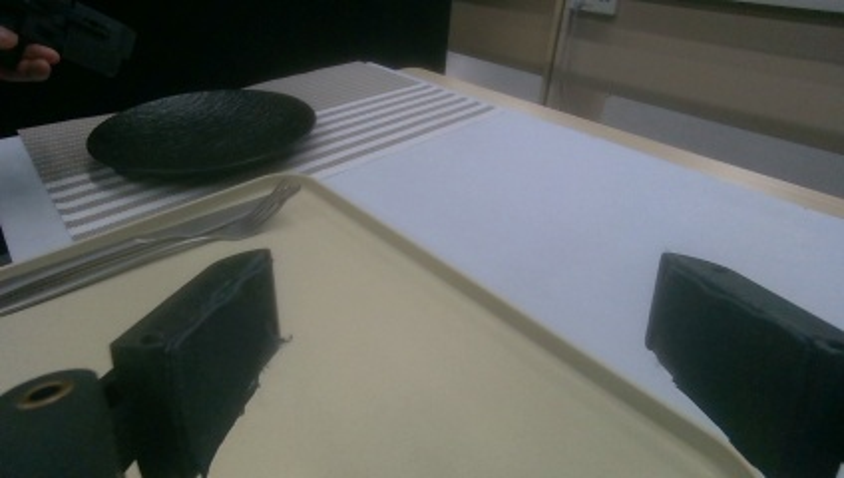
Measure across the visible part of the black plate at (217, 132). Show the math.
Physical size ≈ 20.5 cm
Opposite edges: (88, 138), (310, 128)
Apparent size = sqrt((310 - 88)^2 + (138 - 128)^2) = 222 px
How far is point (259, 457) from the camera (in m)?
0.19
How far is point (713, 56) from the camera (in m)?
1.30
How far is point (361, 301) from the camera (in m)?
0.27
